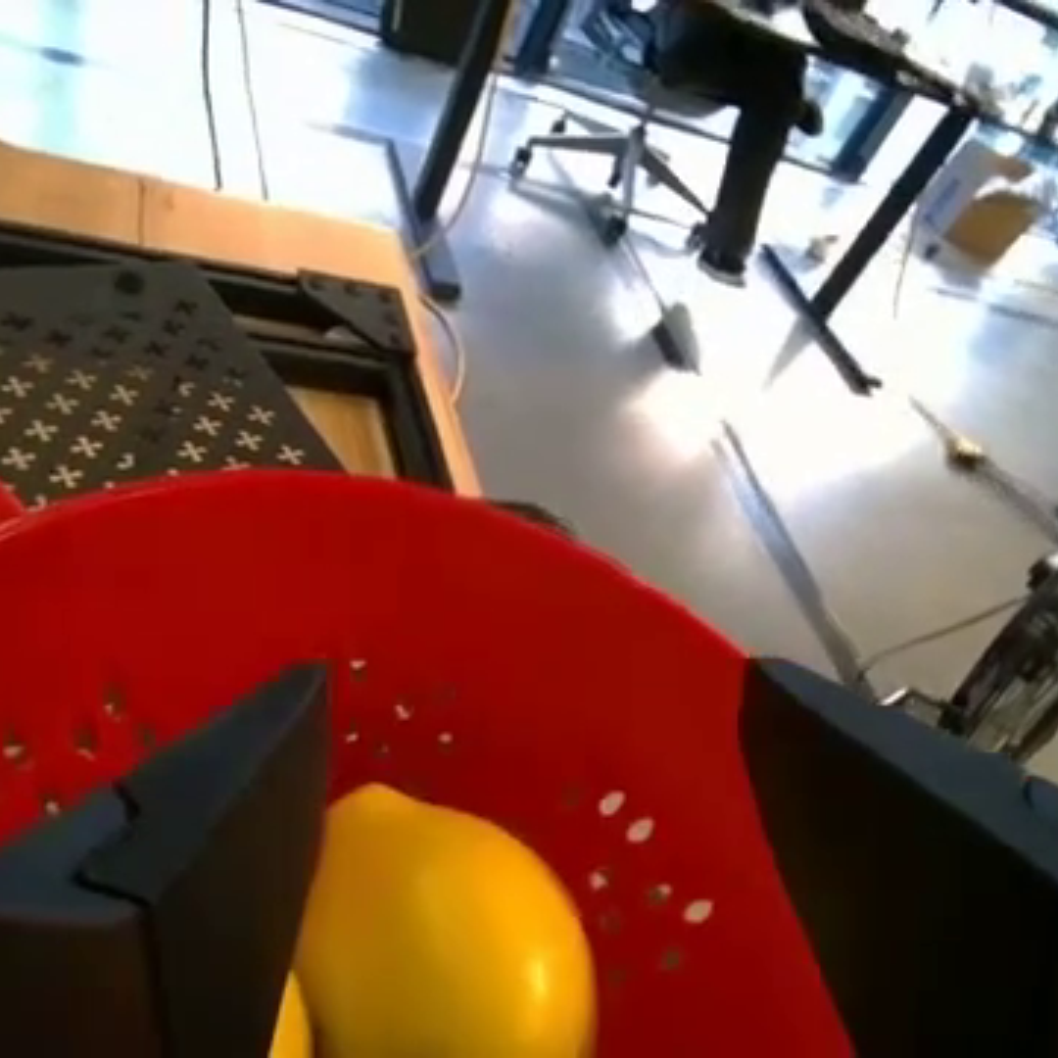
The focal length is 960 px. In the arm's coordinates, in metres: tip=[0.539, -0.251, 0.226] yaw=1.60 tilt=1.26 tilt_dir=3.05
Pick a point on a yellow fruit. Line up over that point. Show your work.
Yellow fruit: at (439, 927)
Where the gripper would land: (448, 859)
Error right in the image: about -0.001 m
Error up in the image: about -0.010 m
Image right, in the arm's axes = (cos(yaw), sin(yaw)) = (cos(1.60), sin(1.60)) = (-0.029, 1.000)
Image up, in the arm's axes = (-sin(yaw), cos(yaw)) = (-1.000, -0.029)
Move = error right * image right + error up * image up = -0.001 * (-0.029, 1.000) + (-0.010) * (-1.000, -0.029) = (0.010, -0.001) m
Goal = tip + move = (0.539, -0.251) + (0.010, -0.001) = (0.549, -0.252) m
Length of the move = sqrt(0.010^2 + (-0.001)^2) = 0.010 m
Lined up to begin with (within 0.02 m)? 0.010 < 0.02, so yes
